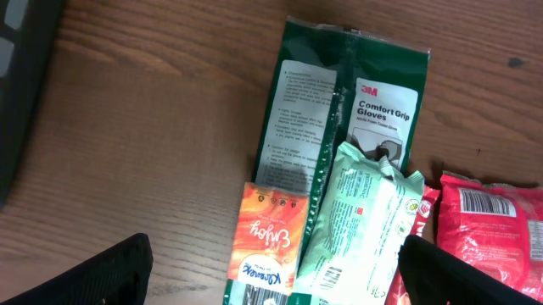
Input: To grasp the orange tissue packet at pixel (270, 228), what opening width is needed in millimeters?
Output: 49 mm
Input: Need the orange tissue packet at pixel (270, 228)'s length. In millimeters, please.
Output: 71 mm
